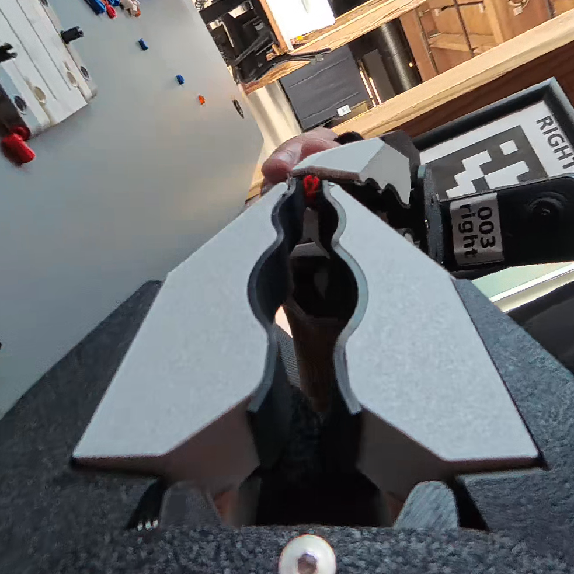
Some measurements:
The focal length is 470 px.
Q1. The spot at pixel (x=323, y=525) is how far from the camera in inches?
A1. About 10.6 in from the camera.

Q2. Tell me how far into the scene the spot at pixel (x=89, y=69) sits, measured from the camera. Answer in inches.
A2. Roughly 9.6 in from the viewpoint.

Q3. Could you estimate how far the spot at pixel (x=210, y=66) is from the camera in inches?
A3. Roughly 20.1 in.

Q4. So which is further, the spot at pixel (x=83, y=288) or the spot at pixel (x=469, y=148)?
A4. I'd go with the spot at pixel (x=469, y=148).

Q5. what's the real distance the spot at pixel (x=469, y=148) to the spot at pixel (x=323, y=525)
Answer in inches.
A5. Close to 22.8 in.

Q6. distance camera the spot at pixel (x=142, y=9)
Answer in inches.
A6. It's about 14.4 in away.

